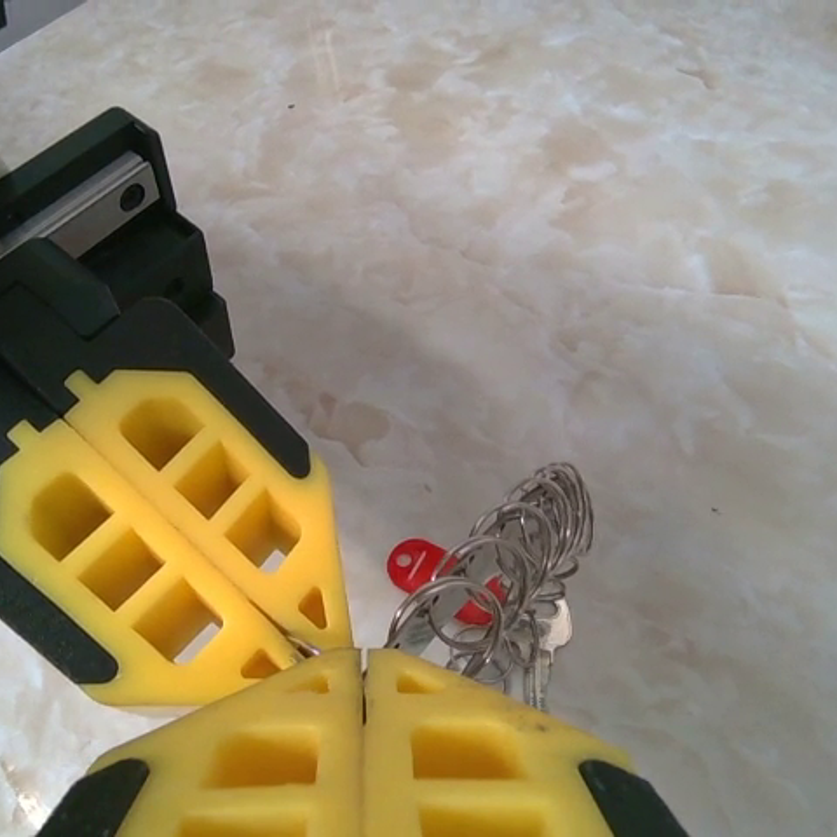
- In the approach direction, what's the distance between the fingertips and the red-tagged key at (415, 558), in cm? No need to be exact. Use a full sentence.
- Measured along the approach axis, the fingertips are short of the red-tagged key at (415, 558) by 15 cm.
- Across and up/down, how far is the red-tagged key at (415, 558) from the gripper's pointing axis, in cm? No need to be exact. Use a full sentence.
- The alignment correction needed for the red-tagged key at (415, 558) in the gripper's frame is 2 cm to the right and 9 cm down.
